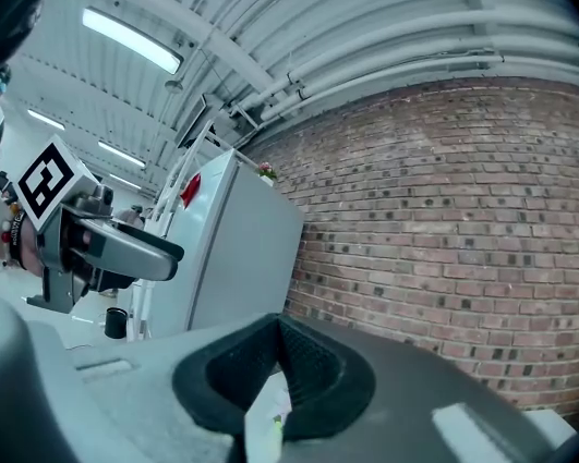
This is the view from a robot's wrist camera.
Is it more than 1000 mm from the camera to point (x=402, y=182)? Answer yes or no. Answer: No
distance from camera to point (x=327, y=247), in millimetres? No need to be exact. Digits only. Answer: 878
Hey, which is nearer the camera, point (x=325, y=259) or point (x=420, y=218)? Answer: point (x=420, y=218)
